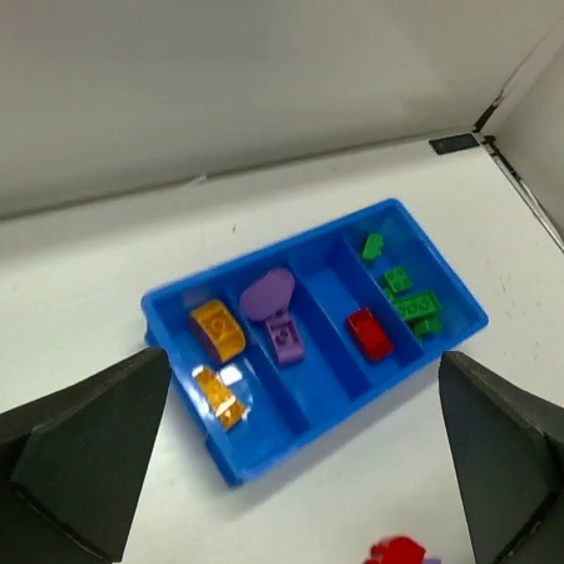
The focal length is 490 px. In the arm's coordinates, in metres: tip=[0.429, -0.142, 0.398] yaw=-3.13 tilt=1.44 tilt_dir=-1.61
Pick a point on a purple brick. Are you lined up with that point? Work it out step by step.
Purple brick: pixel (282, 331)
Spot straight below the gripper: (184, 524)
Offset right in the picture ≈ 0.077 m
Offset up in the picture ≈ 0.203 m
Picture right, in the arm's axes = (cos(yaw), sin(yaw)) = (cos(-3.13), sin(-3.13)) = (-1.000, -0.012)
Picture up, in the arm's axes = (-sin(yaw), cos(yaw)) = (0.012, -1.000)
Move = offset right × picture right + offset up × picture up = 0.077 × (-1.000, -0.012) + 0.203 × (0.012, -1.000) = (-0.075, -0.204) m
Target = tip + move = (0.429, -0.142) + (-0.075, -0.204) = (0.354, -0.346) m
Length of the move = √((-0.075)² + (-0.204)²) = 0.217 m
Lined up (within 0.02 m)? 0.217 ≥ 0.02, so no
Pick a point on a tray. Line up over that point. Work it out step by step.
Tray: pixel (293, 401)
Spot straight below the gripper: (184, 524)
Offset right in the picture ≈ 0.088 m
Offset up in the picture ≈ 0.114 m
Picture right, in the arm's axes = (cos(yaw), sin(yaw)) = (cos(-3.13), sin(-3.13)) = (-1.000, -0.012)
Picture up, in the arm's axes = (-sin(yaw), cos(yaw)) = (0.012, -1.000)
Move = offset right × picture right + offset up × picture up = 0.088 × (-1.000, -0.012) + 0.114 × (0.012, -1.000) = (-0.087, -0.115) m
Target = tip + move = (0.429, -0.142) + (-0.087, -0.115) = (0.342, -0.257) m
Length of the move = √((-0.087)² + (-0.115)²) = 0.144 m
Lined up before moving (within 0.02 m)? 0.144 ≥ 0.02, so no
